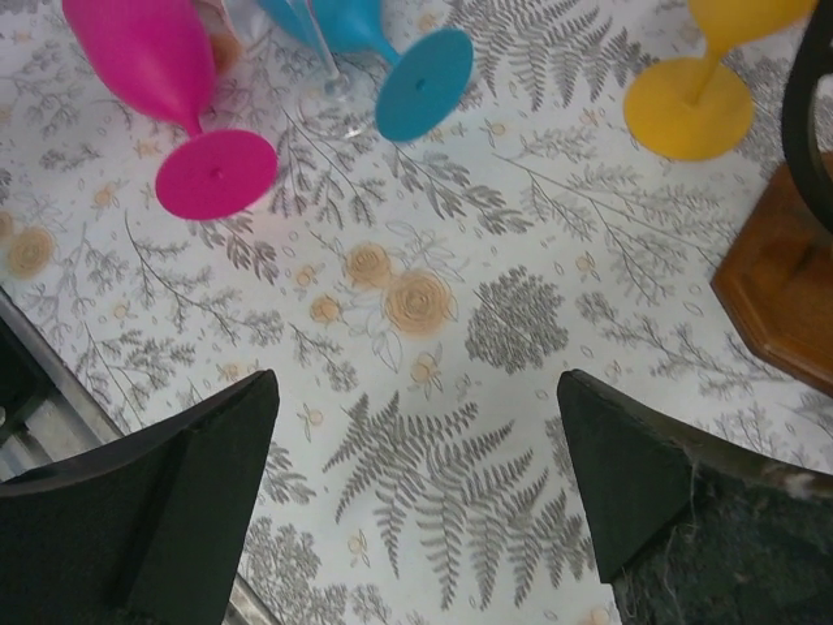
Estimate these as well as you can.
The gap from the gripper tips to the yellow goblet is around 27.3 centimeters.
